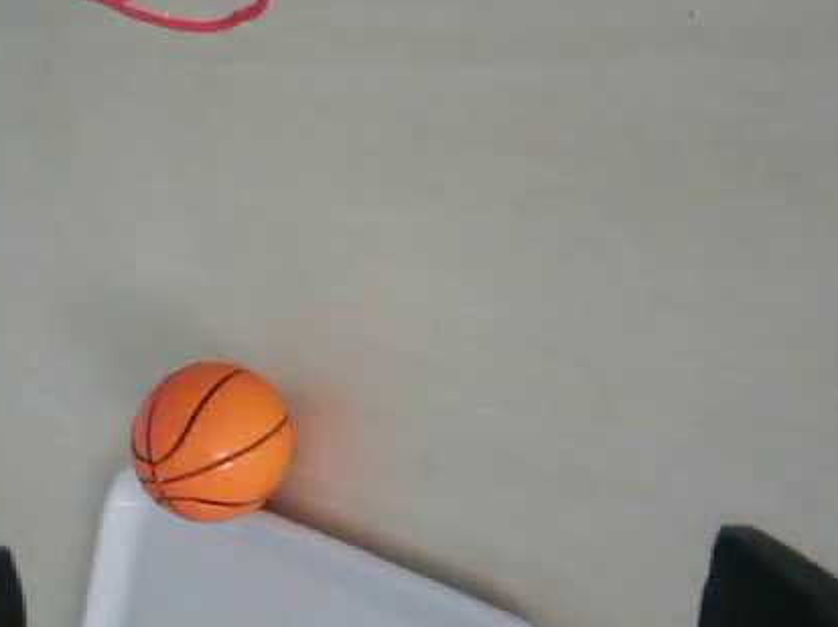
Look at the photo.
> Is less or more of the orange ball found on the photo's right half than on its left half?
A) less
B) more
A
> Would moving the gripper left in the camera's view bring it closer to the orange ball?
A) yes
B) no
A
